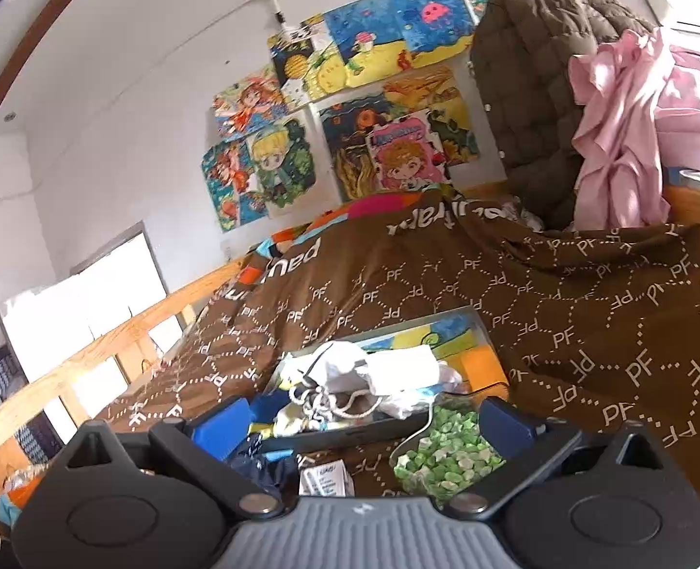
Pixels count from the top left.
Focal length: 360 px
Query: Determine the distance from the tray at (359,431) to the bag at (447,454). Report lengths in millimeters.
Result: Roughly 131 millimeters
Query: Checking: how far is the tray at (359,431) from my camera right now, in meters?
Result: Roughly 0.397 meters
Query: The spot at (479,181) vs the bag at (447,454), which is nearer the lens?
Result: The bag at (447,454)
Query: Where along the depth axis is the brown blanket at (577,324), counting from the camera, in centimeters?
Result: Roughly 39.6 centimeters
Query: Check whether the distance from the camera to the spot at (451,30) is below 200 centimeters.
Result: Yes
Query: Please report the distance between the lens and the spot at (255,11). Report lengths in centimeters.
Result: Roughly 116.3 centimeters
